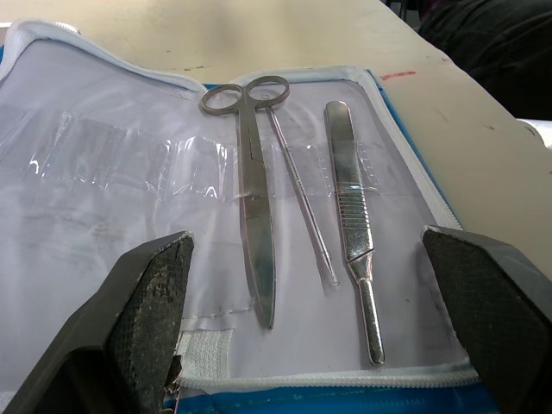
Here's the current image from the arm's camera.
### Check: point (11, 27) nearer than 0.3 metres to camera?
yes

### From where this photo was taken, how far away is the thin probe at pixel (305, 208)?
about 0.112 metres

### Which one is deeper in the image, point (377, 323) or point (96, 118)?
point (96, 118)

### Give me the range from the camera to point (402, 270).
about 0.094 metres

### How far away from the viewer does point (54, 305) sit?
about 0.089 metres

### What's the camera depth reading for point (395, 230)?
about 0.103 metres

### Find the distance between point (200, 270) and the camera.
about 0.097 metres

